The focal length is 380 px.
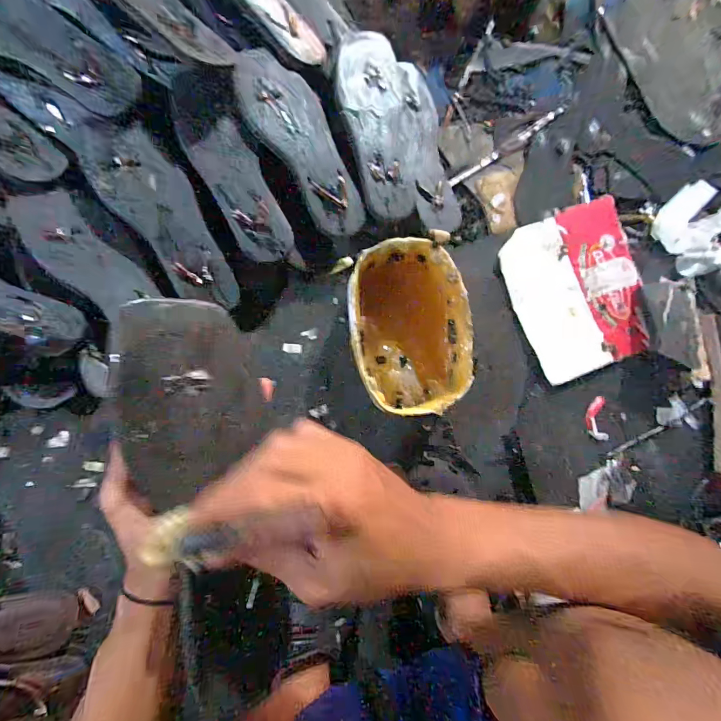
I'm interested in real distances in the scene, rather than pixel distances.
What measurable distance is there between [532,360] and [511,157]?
0.29 m

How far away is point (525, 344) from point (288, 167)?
0.38 meters

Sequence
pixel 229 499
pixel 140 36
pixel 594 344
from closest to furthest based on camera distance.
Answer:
1. pixel 229 499
2. pixel 140 36
3. pixel 594 344

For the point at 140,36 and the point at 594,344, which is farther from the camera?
the point at 594,344

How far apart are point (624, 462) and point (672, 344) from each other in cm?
17.3

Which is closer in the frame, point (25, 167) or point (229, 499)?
point (229, 499)

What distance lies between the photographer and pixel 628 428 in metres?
0.53

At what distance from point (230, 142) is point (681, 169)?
65.8 cm

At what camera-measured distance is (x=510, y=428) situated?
52.7cm

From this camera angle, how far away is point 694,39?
0.59 metres

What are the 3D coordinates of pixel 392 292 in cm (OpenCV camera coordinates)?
(3.7, -7.9, 45.1)

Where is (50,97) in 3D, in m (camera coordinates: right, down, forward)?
(-0.347, -0.295, 0.432)

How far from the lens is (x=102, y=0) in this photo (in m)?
0.41

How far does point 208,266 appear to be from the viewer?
17.62 inches

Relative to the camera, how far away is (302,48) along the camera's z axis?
1.487 ft

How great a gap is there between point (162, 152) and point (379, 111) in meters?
0.26

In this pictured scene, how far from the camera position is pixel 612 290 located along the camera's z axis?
0.55 metres

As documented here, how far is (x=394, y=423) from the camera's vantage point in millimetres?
496

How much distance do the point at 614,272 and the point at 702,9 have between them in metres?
0.45

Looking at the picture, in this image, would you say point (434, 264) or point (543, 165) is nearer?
point (434, 264)

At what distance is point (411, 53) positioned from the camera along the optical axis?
559 millimetres

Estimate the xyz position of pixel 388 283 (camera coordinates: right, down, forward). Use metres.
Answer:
(0.032, -0.090, 0.448)

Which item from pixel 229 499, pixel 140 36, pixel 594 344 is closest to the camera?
pixel 229 499
